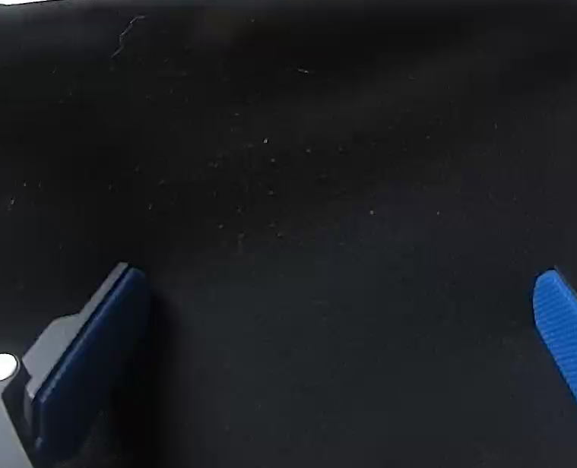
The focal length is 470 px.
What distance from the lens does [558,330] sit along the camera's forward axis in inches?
3.62

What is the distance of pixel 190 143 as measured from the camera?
128 mm

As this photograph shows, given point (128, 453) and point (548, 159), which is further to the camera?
point (548, 159)

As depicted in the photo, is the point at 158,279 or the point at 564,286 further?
the point at 158,279

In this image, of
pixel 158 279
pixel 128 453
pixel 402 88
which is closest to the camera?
pixel 128 453

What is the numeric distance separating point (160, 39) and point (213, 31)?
0.017 metres

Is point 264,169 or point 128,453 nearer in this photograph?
point 128,453

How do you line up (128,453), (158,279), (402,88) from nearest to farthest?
1. (128,453)
2. (158,279)
3. (402,88)

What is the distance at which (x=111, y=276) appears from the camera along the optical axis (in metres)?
0.101

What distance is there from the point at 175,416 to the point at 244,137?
0.077m

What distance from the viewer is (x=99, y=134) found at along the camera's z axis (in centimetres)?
12.5

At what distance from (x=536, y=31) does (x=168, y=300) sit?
16.2 centimetres

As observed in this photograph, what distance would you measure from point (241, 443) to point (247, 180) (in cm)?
6.7

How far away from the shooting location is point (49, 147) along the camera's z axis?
121 mm

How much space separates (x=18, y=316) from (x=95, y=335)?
3.4 cm

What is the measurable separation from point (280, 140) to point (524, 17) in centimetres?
11.2

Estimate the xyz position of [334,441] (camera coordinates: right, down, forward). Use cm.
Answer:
(0.8, 4.5, 9.2)

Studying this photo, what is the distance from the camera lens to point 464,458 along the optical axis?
8.8 cm

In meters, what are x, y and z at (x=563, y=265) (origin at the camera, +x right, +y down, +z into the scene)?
(0.074, 0.011, 0.112)

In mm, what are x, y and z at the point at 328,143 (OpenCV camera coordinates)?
(11, -25, 130)

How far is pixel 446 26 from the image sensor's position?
5.74 inches

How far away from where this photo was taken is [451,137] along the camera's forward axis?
0.133 meters

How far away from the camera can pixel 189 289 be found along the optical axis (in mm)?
111
